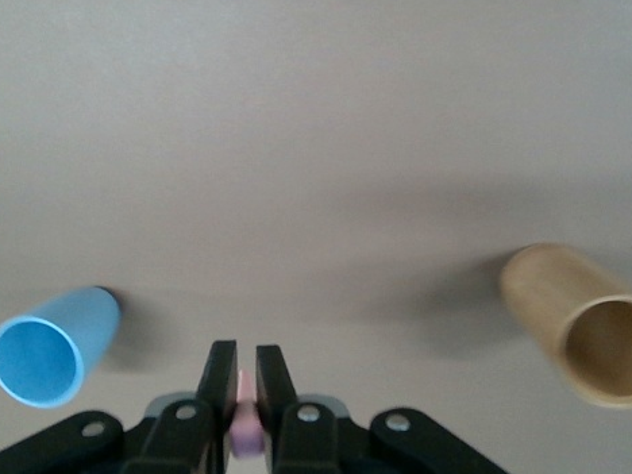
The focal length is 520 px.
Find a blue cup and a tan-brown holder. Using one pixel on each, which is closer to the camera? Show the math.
Blue cup: pixel (43, 351), depth ≈ 47.8 cm
Tan-brown holder: pixel (613, 340), depth ≈ 38.7 cm
Comparison: 38.7 < 47.8
Answer: tan-brown holder
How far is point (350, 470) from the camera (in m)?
0.11
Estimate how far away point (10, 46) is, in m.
0.48
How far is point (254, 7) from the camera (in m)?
0.45
